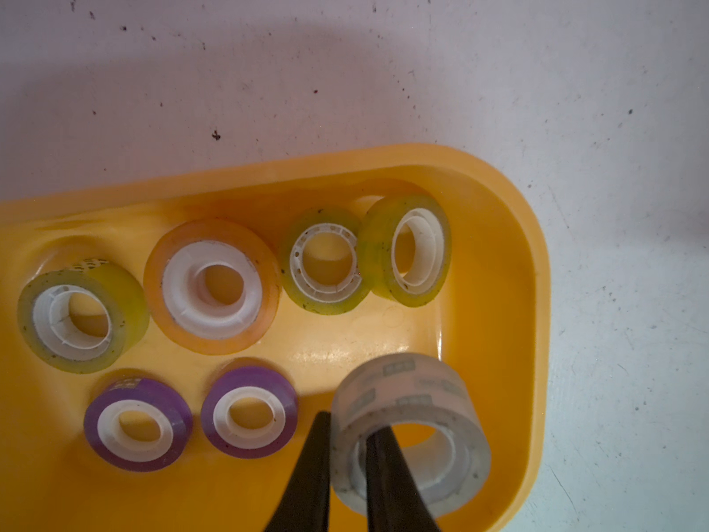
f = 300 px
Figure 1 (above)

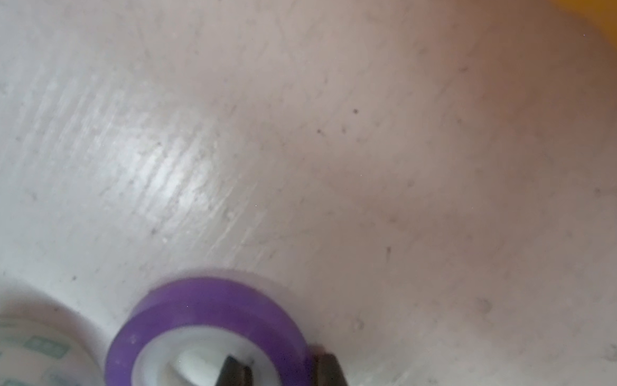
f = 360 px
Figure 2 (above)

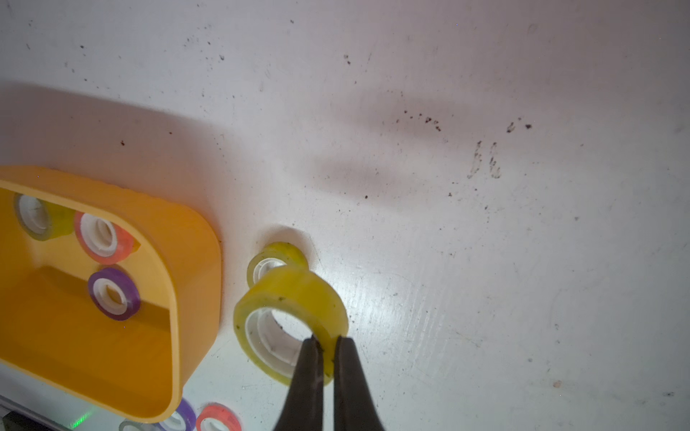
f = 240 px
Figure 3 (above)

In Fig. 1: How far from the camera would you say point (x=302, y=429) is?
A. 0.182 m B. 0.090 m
A

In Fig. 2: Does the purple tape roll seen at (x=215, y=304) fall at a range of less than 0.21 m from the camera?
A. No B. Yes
B

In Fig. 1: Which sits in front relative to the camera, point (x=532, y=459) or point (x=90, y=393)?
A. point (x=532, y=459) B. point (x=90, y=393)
A

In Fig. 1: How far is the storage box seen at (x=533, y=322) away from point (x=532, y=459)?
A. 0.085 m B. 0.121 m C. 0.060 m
C

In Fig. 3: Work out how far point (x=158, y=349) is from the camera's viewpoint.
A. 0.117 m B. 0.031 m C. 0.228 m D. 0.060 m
C

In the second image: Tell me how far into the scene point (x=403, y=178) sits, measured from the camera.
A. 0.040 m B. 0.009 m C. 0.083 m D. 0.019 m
C

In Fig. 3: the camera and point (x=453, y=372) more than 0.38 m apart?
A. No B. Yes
A

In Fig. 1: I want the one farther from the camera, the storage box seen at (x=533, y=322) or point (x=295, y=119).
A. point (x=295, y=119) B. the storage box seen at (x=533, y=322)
A

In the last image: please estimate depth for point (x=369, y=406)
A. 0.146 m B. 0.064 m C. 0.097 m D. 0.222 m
B

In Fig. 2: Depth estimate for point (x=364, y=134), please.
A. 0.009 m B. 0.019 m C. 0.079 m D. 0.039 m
C

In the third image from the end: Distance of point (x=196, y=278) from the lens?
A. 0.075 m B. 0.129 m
B

